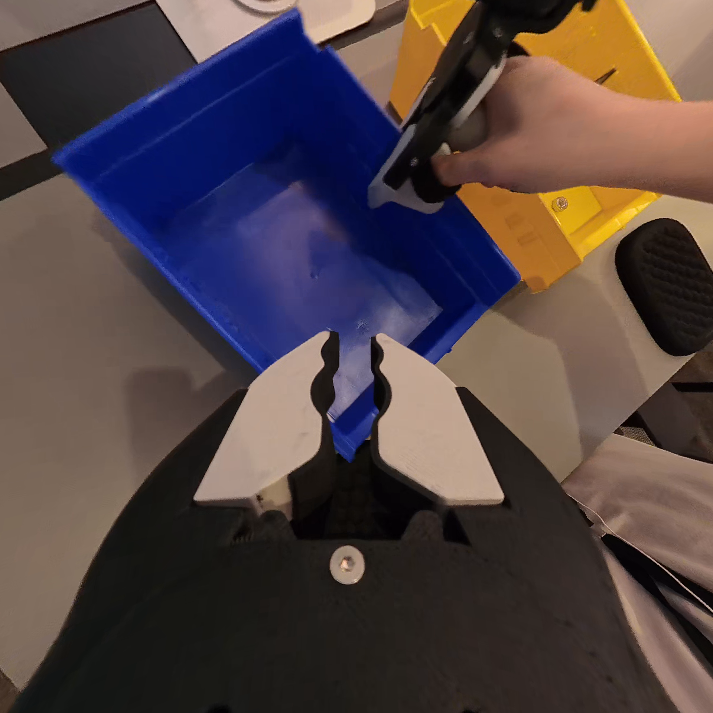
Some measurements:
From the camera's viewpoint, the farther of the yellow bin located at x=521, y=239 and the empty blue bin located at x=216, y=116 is the yellow bin.
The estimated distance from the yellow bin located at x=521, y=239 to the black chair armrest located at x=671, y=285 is 266 millimeters.
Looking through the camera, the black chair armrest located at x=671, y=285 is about 401 millimeters away.
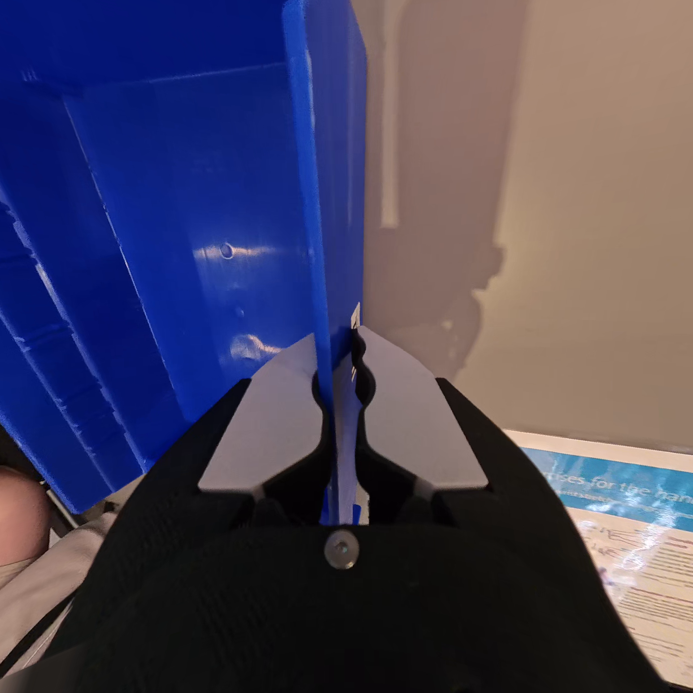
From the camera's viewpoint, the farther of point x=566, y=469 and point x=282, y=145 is point x=566, y=469.
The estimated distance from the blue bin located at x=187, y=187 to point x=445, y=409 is 188 millimeters.
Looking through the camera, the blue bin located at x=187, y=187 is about 172 millimeters away.
